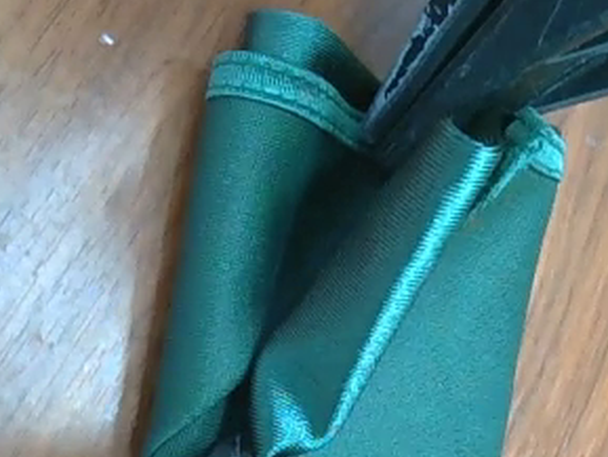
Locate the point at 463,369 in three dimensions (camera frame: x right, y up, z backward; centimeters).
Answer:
(3.3, -2.9, -16.6)

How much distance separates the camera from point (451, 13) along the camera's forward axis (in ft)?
0.454

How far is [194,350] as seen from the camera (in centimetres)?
13.8

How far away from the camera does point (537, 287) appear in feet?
0.663

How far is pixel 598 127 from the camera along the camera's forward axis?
0.219 meters

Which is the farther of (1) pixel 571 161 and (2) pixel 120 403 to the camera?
(1) pixel 571 161

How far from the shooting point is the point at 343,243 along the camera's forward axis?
0.143 metres

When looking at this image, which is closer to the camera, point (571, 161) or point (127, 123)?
point (127, 123)

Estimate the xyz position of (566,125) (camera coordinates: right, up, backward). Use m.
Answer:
(0.067, 0.026, -0.212)

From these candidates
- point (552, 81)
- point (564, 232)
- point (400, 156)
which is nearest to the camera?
point (552, 81)

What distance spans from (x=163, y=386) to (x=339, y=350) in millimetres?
31

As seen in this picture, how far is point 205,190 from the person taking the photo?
14.5cm

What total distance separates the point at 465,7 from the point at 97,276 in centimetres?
7.5

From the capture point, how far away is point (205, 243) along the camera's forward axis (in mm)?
143

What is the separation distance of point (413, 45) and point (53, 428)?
0.295 feet

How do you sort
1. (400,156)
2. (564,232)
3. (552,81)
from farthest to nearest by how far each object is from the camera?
(564,232)
(400,156)
(552,81)

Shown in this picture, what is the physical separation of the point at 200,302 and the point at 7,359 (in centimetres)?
3.3

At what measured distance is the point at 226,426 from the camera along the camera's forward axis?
139mm

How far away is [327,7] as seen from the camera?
6.81 inches

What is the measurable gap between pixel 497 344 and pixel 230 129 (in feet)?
0.237

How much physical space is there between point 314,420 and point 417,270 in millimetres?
30

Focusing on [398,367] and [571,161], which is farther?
[571,161]

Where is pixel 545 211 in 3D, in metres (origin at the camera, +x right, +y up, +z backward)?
(0.052, 0.003, -0.176)
